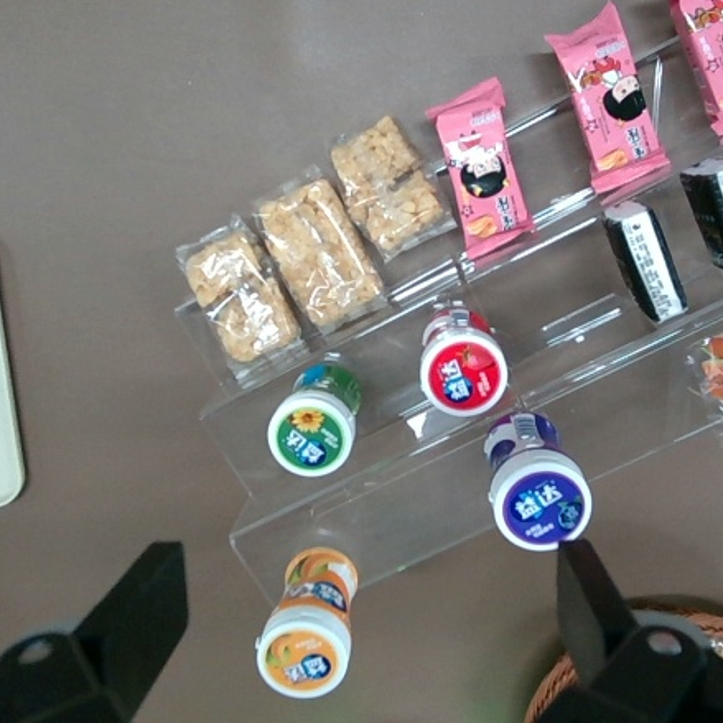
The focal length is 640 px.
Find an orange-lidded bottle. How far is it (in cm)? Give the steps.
Position in the image: (307, 633)
Opposite edges: (270, 618), (351, 627)
Size in pixels = sqrt((351 - 270)^2 + (627 - 618)^2) = 81 px
True size ≈ 5.0 cm
Distance = focal length * true size / size in pixels = 640 * 5.0 / 81 = 39.5 cm
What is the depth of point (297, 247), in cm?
51.0
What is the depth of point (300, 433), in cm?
40.9
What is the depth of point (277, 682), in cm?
38.0
